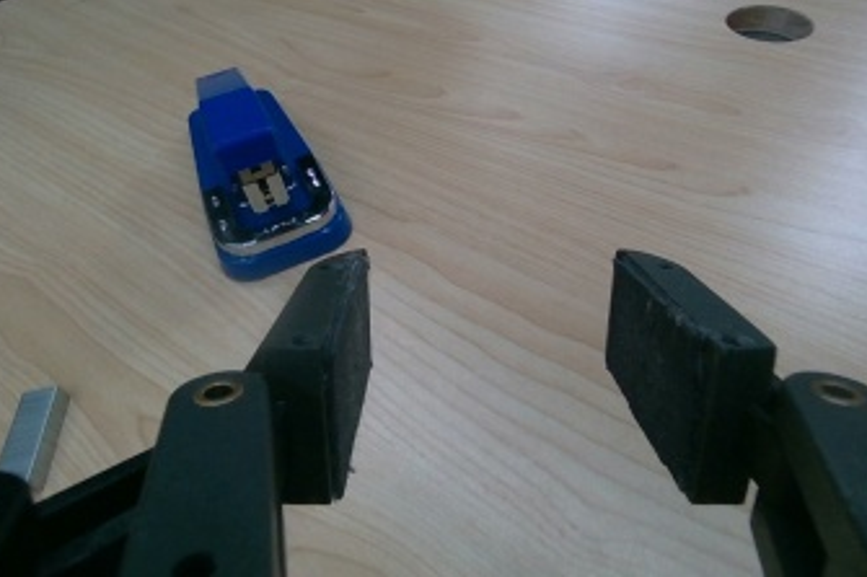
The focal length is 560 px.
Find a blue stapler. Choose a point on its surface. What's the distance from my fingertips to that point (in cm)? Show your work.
Where the fingertips would meet: pixel (490, 309), depth ≈ 11.2 cm
Blue stapler: pixel (278, 221), depth ≈ 23.5 cm
Ahead = object depth - fingertip depth = 23.5 - 11.2 = 12.3 cm
Right of the fingertips ≈ -7.9 cm
Down from the fingertips ≈ -2.8 cm
Total distance = √(ahead² + right² + down²) = √(12.3² + (-7.9)² + (-2.8)²) = 14.9 cm
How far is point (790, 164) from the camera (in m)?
0.25
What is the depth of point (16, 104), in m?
0.36
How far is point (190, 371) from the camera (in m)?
0.21
